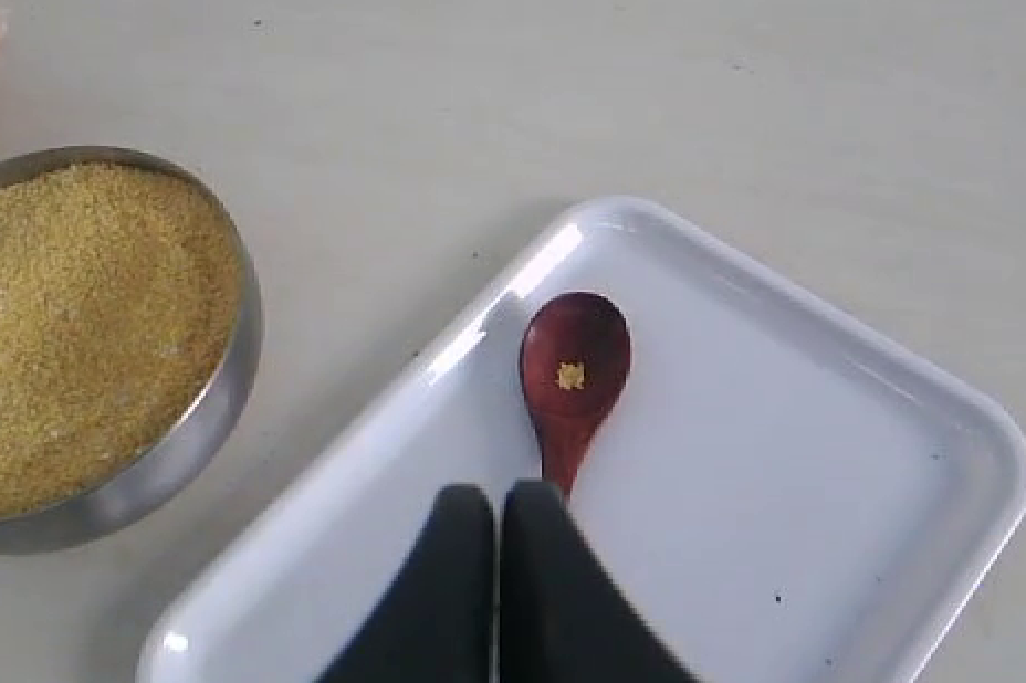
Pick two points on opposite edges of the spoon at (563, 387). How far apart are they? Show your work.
True span ≈ 3.8 cm
Endpoints: (520, 365), (609, 410)
Span in the image = √((609 − 520)² + (410 − 365)²) = 100 px
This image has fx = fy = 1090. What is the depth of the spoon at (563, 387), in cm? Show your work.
Distance from the camera = focal length × true span / span in the image = 1090 × 3.8 / 100 = 41.4 cm
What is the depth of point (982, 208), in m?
0.444
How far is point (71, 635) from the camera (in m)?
0.383
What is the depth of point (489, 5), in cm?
55.3
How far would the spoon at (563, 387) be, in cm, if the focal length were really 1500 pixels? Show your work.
Distance from the camera = focal length × true span / span in the image = 1500 × 3.8 / 100 = 57.0 cm
